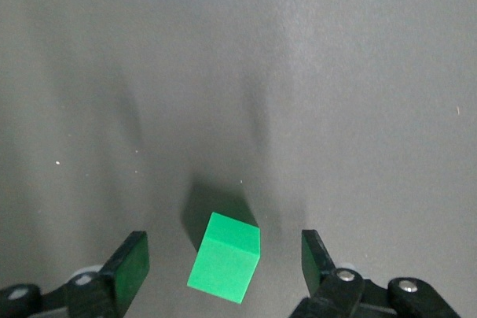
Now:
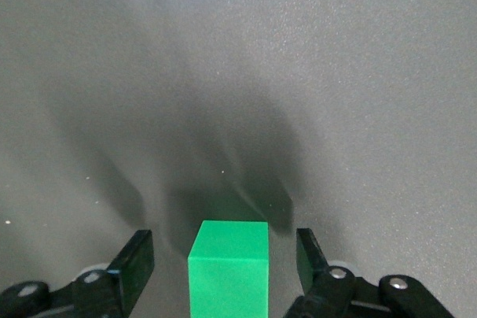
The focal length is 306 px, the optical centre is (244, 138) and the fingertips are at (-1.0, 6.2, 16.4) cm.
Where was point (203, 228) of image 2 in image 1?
[212, 219]
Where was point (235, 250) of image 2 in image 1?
[236, 242]
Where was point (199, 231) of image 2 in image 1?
[209, 220]
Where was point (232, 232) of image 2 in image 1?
[236, 228]
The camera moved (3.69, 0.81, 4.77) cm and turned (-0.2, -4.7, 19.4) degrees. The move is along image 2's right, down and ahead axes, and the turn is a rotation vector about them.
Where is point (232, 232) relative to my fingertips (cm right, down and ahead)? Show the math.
In image 1: (236, 228)
Lens distortion: small
Without the rotation = (236, 228) rotated by (0.2, 4.7, -19.4) degrees = (291, 221)
Parallax in x = 291 - 232 = 59 px
Pixels from centre = 291 - 244 = 47 px
Depth = (focal length * move right - pixels from centre * move ahead) / parallax = (306 * 3.69 - 47 * 4.77) / 59 = (1129.14 - 224.19) / 59 = 904.95 / 59 = 15.3 cm
Right of the camera = (x - centre x) * depth / focal length = (232 - 244) * 15.3 / 306 = -0.6 cm
Down from the camera = (y - centre y) * depth / focal length = (232 - 138) * 15.3 / 306 = 4.7 cm
From the fingertips = (right, down, depth) - fingertips = (-0.6, 4.7, 15.3) - (-1.0, 6.2, 16.4) = (0.4, -1.5, -1.1) cm
If I closed now, would that point be between the fingertips? maybe
